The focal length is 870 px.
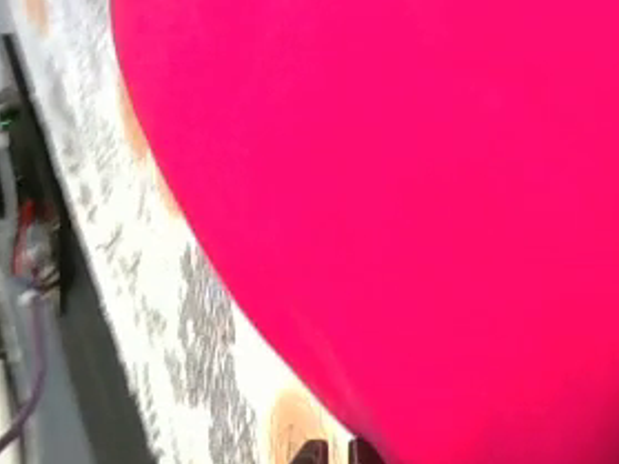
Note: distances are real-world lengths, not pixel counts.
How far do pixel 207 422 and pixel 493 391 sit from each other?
15.5cm

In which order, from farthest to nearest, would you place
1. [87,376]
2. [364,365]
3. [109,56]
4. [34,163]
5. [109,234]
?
[34,163] > [87,376] > [109,234] > [109,56] > [364,365]

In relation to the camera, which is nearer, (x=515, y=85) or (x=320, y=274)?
(x=515, y=85)

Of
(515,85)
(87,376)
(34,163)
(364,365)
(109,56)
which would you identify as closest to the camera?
(515,85)

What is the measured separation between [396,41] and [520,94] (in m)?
0.03

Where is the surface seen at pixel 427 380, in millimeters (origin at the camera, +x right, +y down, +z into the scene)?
(15, 19, 110)

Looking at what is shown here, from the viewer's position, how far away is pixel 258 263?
0.15m

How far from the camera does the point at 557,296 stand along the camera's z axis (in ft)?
0.29

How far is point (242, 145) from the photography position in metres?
0.16

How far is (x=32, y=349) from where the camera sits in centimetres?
61.3

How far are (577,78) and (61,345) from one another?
46.3cm

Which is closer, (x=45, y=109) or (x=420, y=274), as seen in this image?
(x=420, y=274)

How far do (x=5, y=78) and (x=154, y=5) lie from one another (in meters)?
0.40

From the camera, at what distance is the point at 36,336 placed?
1.920ft

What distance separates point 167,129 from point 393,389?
89 millimetres

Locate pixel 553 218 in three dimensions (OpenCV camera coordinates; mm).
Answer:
(25, -1, 90)

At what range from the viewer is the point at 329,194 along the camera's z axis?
131mm

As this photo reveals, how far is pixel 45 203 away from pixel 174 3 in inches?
12.09

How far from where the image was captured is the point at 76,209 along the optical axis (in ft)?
1.32

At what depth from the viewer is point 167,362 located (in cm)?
27.4

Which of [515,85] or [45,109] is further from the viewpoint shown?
[45,109]

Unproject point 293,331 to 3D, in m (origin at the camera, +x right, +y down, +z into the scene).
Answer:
(-0.003, 0.017, 0.146)

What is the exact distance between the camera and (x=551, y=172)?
0.09 metres
